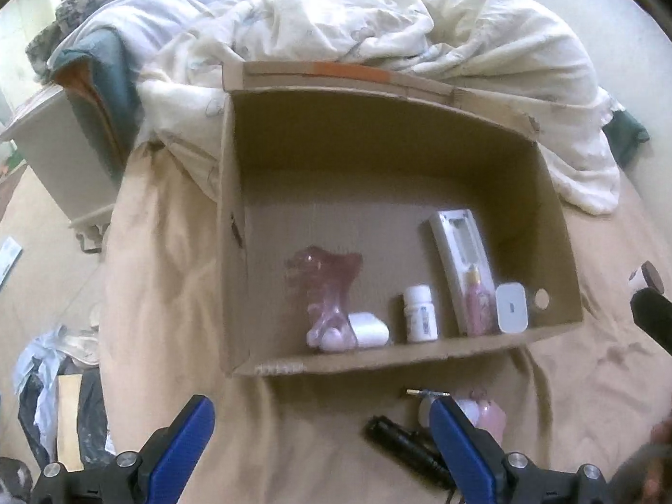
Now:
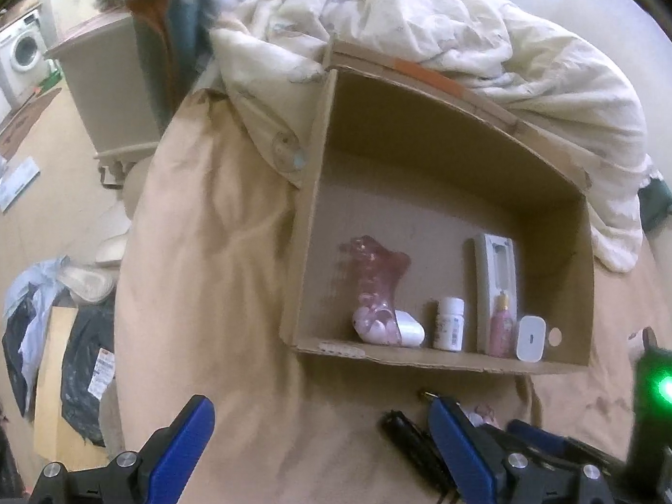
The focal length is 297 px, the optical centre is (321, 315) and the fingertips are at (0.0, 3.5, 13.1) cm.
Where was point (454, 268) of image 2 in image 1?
[413, 254]
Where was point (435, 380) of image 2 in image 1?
[417, 375]
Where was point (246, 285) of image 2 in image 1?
[206, 321]
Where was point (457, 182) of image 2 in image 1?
[397, 167]
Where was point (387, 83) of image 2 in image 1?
[293, 91]
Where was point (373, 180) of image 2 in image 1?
[308, 189]
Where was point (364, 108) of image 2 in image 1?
[276, 123]
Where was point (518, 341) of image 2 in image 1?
[498, 314]
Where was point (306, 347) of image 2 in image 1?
[246, 372]
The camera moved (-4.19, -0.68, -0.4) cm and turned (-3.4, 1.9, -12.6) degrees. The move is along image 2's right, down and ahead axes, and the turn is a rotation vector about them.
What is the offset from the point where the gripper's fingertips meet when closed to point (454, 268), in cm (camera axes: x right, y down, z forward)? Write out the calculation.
In image 1: (413, 254)
Lens distortion: too large to triangulate
Depth ≈ 27.1 cm
Right of the camera ≈ 13.2 cm
Down from the camera ≈ -4.7 cm
Offset = (right, down, depth) − fingertips = (13.2, -4.7, 27.1) − (0.0, 3.5, 13.1) = (13.2, -8.2, 14.0) cm
Would the fingertips close on that exact spot? no
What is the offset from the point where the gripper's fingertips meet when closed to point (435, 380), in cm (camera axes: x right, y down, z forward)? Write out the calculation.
In image 1: (417, 375)
Lens distortion: too large to triangulate
Depth ≈ 24.9 cm
Right of the camera ≈ 10.2 cm
Down from the camera ≈ 5.9 cm
Offset = (right, down, depth) − fingertips = (10.2, 5.9, 24.9) − (0.0, 3.5, 13.1) = (10.2, 2.4, 11.8) cm
Would the fingertips close on that exact spot? no
